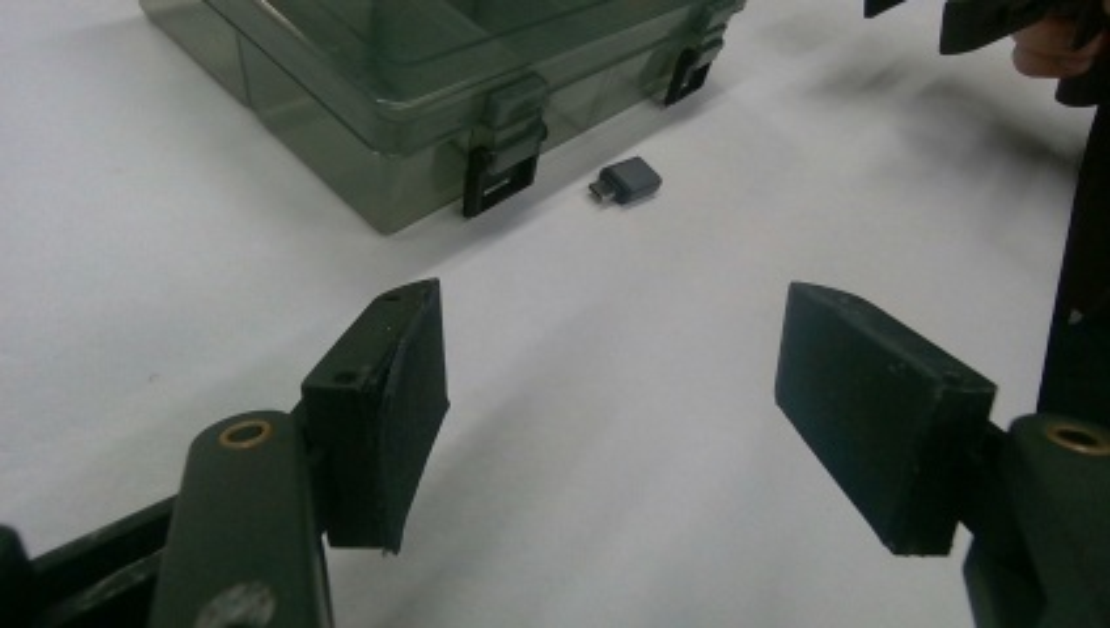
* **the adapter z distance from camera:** 19.6 centimetres
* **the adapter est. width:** 1.5 centimetres
